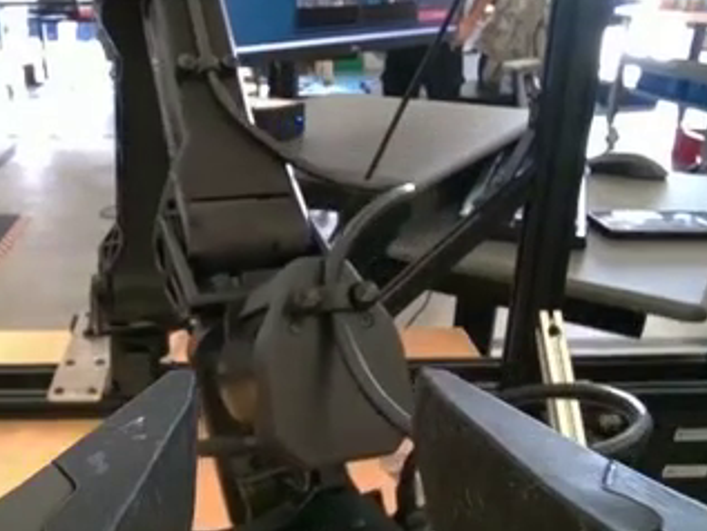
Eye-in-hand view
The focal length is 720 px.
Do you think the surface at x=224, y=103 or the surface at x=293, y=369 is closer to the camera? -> The surface at x=293, y=369.
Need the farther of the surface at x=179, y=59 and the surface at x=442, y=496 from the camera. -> The surface at x=179, y=59.
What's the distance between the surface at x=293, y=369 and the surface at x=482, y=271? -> About 62.7 cm.
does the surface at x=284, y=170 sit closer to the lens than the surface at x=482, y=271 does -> Yes.
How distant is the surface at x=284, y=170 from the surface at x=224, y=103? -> About 4.7 cm.
